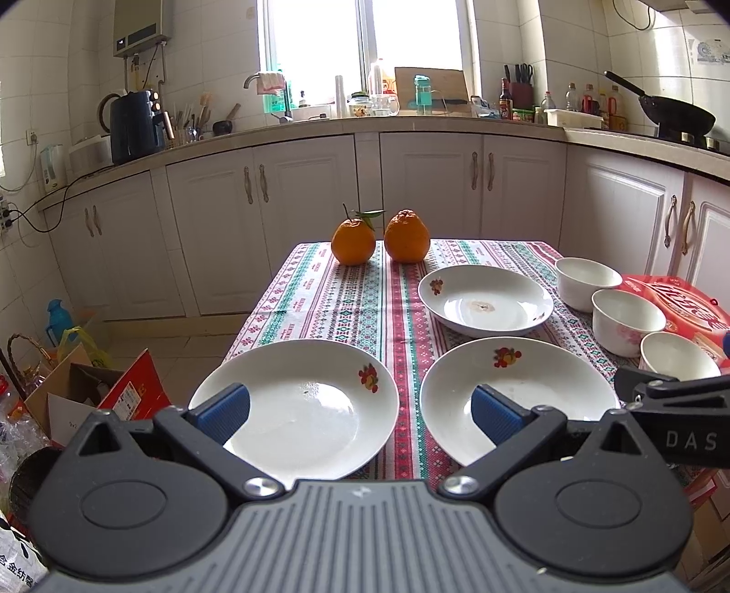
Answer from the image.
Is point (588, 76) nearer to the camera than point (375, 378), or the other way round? point (375, 378)
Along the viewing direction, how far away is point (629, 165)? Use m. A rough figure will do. 0.73 metres
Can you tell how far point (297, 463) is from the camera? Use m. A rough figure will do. 0.25 metres
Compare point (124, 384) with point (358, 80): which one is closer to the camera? point (124, 384)
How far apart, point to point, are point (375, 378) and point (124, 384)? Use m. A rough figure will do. 0.69 metres
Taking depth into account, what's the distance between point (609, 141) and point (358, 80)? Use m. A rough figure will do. 1.23 metres
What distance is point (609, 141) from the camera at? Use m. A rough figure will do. 0.75 metres
